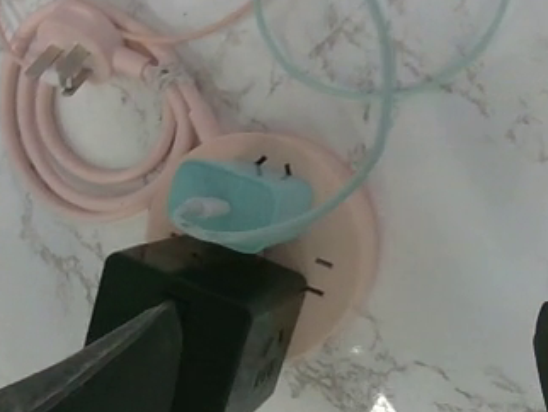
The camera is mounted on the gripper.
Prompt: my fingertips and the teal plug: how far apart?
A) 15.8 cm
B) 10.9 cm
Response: B)

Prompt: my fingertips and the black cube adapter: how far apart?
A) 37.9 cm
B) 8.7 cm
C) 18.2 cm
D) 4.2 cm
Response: B)

